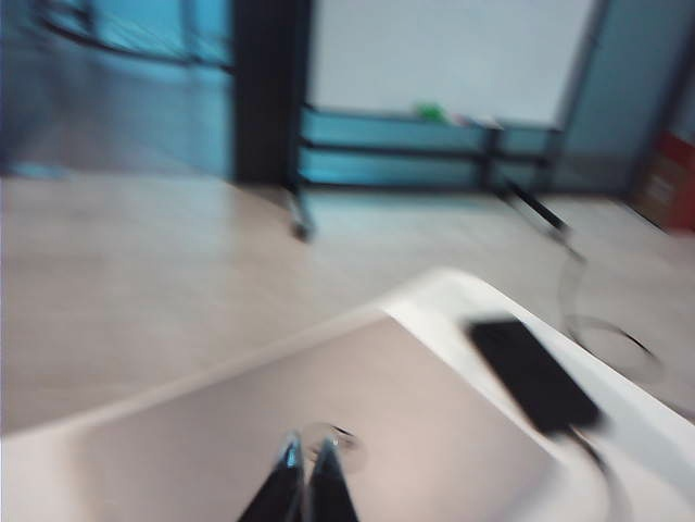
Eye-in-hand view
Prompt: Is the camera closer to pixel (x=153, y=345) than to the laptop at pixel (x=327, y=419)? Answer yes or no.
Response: No

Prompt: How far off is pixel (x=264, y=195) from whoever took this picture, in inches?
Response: 94.3 inches

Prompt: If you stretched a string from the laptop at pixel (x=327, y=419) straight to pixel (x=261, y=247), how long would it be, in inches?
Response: 63.4 inches

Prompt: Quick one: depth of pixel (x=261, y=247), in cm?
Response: 198.0 centimetres

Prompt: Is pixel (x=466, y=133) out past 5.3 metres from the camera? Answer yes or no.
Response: No

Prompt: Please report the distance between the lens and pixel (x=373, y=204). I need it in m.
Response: 2.487 metres

